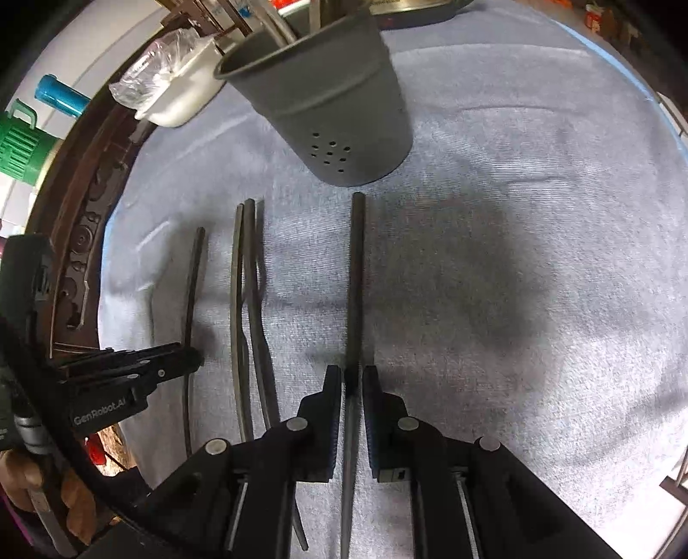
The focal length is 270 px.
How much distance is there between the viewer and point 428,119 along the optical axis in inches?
5.54

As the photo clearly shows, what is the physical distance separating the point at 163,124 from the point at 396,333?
471mm

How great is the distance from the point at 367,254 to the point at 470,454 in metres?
0.11

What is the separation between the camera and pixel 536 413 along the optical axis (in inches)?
3.72

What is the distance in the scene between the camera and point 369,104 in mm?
95

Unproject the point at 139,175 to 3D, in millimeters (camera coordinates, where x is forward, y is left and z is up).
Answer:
(320, 371, 226)

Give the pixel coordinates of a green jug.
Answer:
[16, 145]

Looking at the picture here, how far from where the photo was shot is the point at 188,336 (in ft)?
0.60

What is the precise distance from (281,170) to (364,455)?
0.20 metres

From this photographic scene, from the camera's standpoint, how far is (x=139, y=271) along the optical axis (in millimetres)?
241

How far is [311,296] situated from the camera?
0.15 meters

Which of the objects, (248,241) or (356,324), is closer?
(356,324)

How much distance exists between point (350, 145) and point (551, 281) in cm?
12.2

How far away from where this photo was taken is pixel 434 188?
0.435 ft

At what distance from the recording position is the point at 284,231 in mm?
164

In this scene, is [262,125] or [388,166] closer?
[388,166]

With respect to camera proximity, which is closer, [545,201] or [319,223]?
[545,201]

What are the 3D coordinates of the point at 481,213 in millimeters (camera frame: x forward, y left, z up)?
(121, -71, 47)
